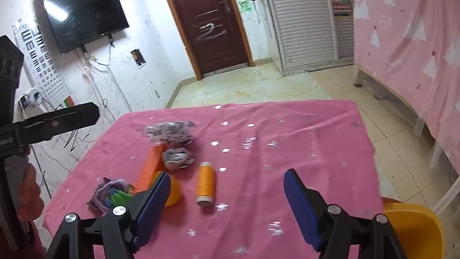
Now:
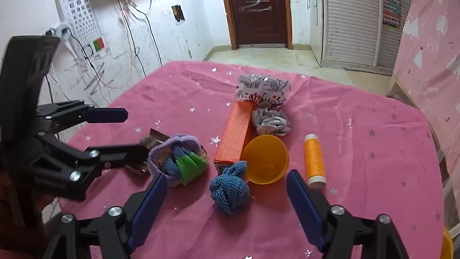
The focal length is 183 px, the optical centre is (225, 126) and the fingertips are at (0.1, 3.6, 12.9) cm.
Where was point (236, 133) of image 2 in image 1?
[148, 172]
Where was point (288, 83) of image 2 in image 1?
[187, 122]
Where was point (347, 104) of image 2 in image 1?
[254, 122]
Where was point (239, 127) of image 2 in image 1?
[151, 167]
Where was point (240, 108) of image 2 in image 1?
[154, 152]
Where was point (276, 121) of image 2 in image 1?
[176, 157]
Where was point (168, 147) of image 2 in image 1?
[107, 189]
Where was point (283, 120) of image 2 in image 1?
[181, 155]
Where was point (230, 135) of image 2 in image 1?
[144, 174]
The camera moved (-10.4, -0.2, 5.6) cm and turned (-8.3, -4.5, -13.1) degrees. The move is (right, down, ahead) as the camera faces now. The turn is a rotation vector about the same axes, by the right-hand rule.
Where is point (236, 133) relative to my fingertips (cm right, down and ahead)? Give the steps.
In image 1: (148, 172)
Lens distortion: too large to triangulate
Depth by eye ≈ 18.1 cm
Right of the camera = (x - centre x) * depth / focal length = (236 - 225) * 18.1 / 183 = 1.1 cm
Down from the camera = (y - centre y) * depth / focal length = (133 - 126) * 18.1 / 183 = 0.7 cm
From the fingertips = (right, down, depth) - fingertips = (1.1, 0.7, 18.1) - (0.1, 3.6, 12.9) = (1.0, -2.9, 5.2) cm
Between the fingers? no
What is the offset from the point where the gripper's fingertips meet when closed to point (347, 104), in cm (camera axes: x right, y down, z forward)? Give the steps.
In image 1: (254, 122)
Lens distortion: too large to triangulate
Depth by eye ≈ 22.0 cm
Right of the camera ≈ 17.6 cm
Down from the camera ≈ -3.3 cm
From the fingertips = (right, down, depth) - fingertips = (17.6, -3.3, 22.0) - (0.1, 3.6, 12.9) = (17.5, -6.9, 9.1) cm
Between the fingers? no
